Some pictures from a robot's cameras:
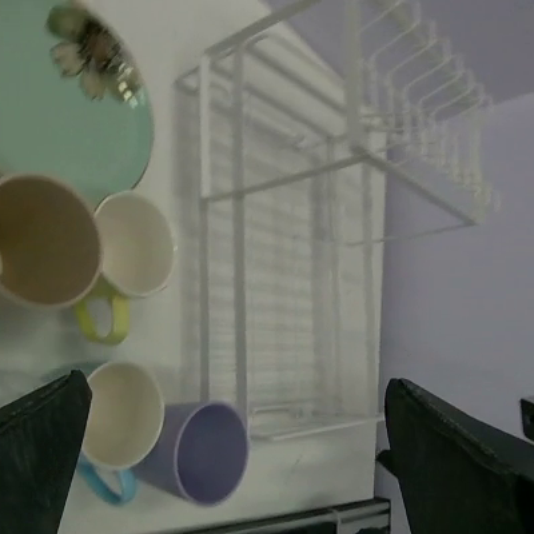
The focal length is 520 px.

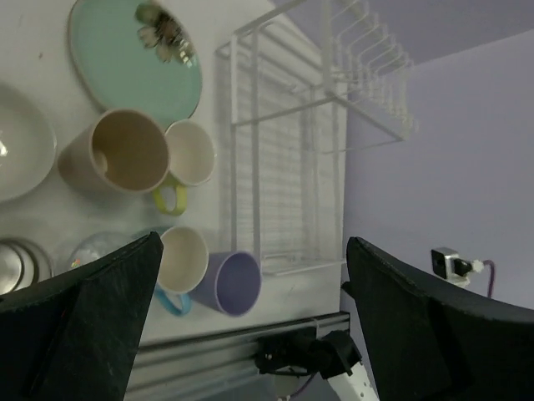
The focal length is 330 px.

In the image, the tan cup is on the left.
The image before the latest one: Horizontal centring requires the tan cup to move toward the right.
